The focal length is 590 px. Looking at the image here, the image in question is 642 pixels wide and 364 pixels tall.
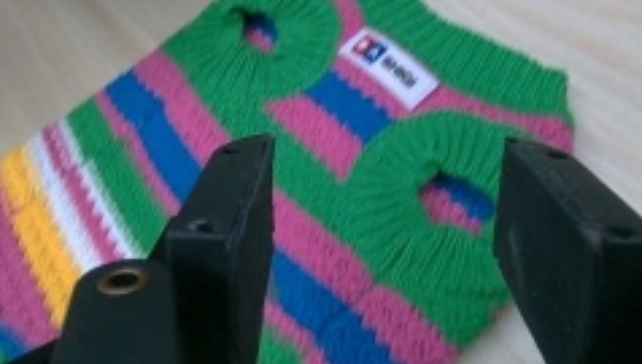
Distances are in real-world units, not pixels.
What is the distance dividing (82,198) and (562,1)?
0.190m

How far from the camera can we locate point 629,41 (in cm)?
20.0

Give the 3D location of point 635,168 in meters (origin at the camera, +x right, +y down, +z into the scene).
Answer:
(0.097, -0.004, 0.180)

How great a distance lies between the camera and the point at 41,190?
21.6cm

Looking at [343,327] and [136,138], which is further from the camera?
[136,138]

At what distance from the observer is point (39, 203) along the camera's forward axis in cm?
21.3

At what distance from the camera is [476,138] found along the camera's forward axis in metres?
0.188

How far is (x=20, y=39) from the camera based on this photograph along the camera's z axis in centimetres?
26.6

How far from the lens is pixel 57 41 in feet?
0.852

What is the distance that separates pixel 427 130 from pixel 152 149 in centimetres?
9.8

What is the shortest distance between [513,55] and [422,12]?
0.039 m

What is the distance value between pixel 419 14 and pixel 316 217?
0.089m

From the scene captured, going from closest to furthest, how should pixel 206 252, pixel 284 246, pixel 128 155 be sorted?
1. pixel 206 252
2. pixel 284 246
3. pixel 128 155

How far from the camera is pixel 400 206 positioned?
18.3cm

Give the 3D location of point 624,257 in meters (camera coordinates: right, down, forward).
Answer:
(0.036, 0.009, 0.070)

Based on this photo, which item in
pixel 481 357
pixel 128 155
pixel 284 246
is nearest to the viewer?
pixel 481 357

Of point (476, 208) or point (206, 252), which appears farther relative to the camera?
point (476, 208)

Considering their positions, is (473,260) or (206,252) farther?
(473,260)

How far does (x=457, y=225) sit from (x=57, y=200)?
0.140 m

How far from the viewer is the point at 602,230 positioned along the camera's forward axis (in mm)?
71

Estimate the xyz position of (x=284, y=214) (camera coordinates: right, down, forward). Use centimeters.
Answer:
(-1.2, 1.0, 19.1)

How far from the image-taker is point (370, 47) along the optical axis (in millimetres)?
214

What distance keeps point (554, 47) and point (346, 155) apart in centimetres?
8.5
